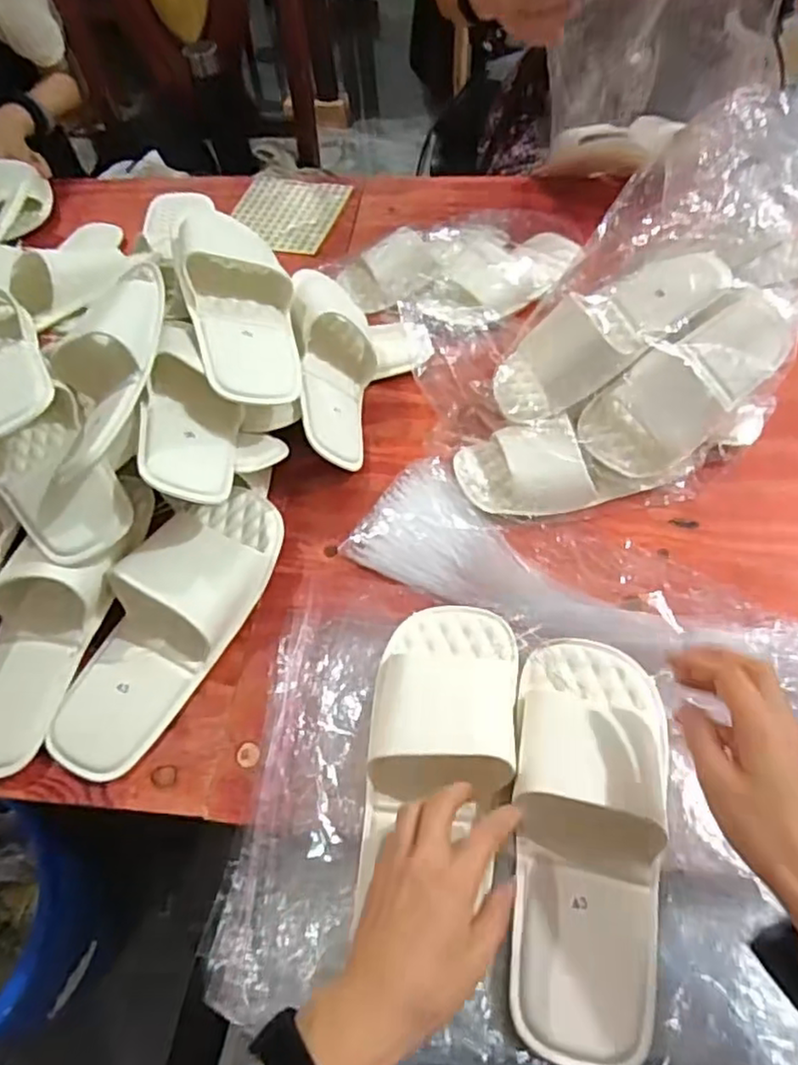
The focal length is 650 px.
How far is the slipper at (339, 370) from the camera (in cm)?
68.7
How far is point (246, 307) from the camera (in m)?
0.622
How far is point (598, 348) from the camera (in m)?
0.595
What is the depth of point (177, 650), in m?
0.528
